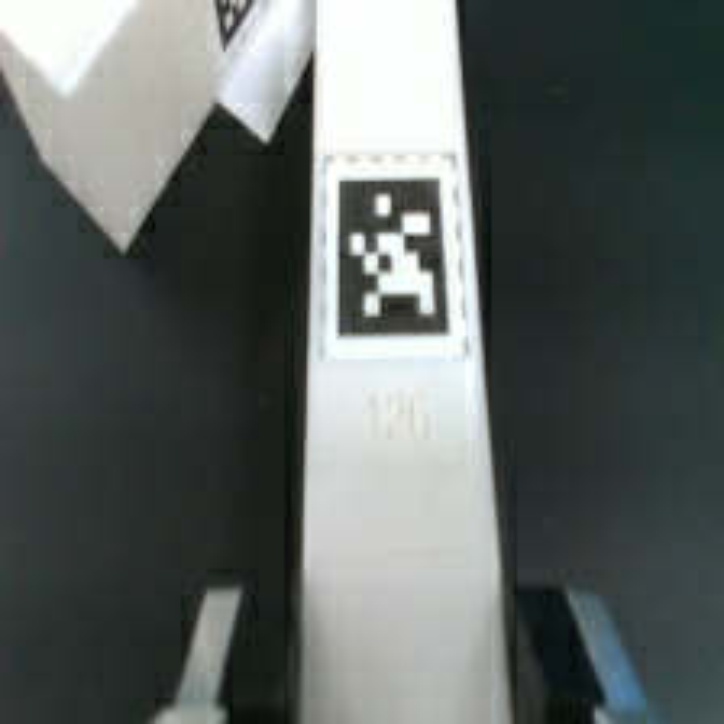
Depth of the surface at <237, 483> from the viewer (centimetres)? Answer: Estimated at 11.7 cm.
How far apart, point to point, are the surface at <609, 395> and the surface at <635, 463> (centimetres)? Answer: Somewhere around 1.1 cm.
Checking: how far is the surface at <247, 114> from my camera right now (centimetres)? Answer: Roughly 14.7 cm.
Hey, which is nearer the camera, the surface at <82, 72> or the surface at <95, 250>? Answer: The surface at <82, 72> is closer to the camera.
Checking: how far is the surface at <635, 463> from my camera right now (centimetres)? Answer: It's roughly 12.3 cm from the lens.
